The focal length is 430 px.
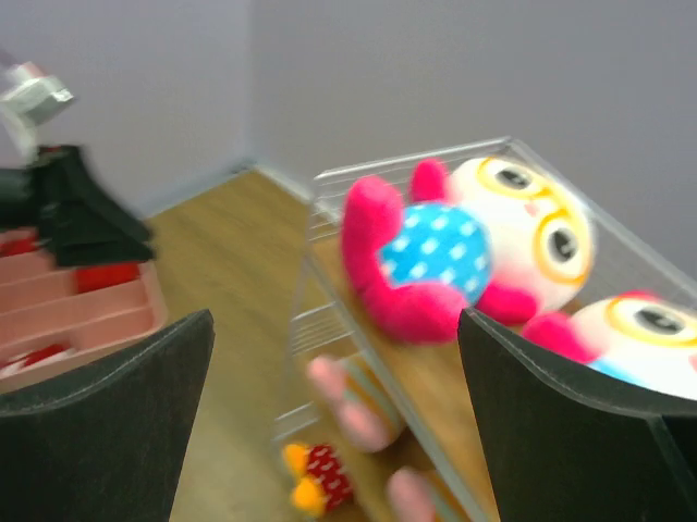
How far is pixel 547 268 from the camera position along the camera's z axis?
279mm

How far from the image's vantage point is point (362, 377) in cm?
38.5

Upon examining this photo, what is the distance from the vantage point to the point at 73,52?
0.658 m

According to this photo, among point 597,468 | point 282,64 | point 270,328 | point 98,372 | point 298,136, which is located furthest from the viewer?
point 298,136

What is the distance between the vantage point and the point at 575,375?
8.6 centimetres

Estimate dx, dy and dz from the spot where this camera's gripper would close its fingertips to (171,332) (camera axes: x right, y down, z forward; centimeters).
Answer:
(-4.5, 0.0, -2.8)

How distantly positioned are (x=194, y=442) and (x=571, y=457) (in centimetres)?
64.6

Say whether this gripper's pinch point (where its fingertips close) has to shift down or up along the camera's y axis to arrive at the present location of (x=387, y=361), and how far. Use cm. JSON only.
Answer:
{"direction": "down", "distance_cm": 4.5}

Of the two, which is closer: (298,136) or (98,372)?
(98,372)

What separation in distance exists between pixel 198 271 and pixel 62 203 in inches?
18.65

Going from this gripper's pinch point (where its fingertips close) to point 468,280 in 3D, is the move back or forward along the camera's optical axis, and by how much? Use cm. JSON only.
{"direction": "forward", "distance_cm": 11.9}

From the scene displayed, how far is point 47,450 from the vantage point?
69 mm

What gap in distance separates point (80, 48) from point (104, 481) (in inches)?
31.01

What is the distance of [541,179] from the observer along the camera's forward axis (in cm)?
31.5

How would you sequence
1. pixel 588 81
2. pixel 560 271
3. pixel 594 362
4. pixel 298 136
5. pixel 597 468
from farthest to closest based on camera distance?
1. pixel 298 136
2. pixel 588 81
3. pixel 560 271
4. pixel 594 362
5. pixel 597 468

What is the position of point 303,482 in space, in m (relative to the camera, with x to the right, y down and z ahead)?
(-0.061, 0.278, 0.540)

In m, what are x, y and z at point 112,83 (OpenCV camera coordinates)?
(-0.413, -0.312, 0.731)

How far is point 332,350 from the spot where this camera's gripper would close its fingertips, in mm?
334

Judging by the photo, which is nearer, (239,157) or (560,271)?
(560,271)

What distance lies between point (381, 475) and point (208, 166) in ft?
2.796

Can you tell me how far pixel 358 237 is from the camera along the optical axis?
268mm

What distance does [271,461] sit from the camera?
0.616 metres

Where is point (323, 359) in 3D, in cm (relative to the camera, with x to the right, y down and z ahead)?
(-2.6, 9.0, 40.2)

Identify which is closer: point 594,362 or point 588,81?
point 594,362

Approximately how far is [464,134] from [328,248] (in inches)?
18.82

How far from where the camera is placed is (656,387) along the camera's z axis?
0.221 m

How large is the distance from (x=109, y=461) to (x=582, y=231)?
30.3cm
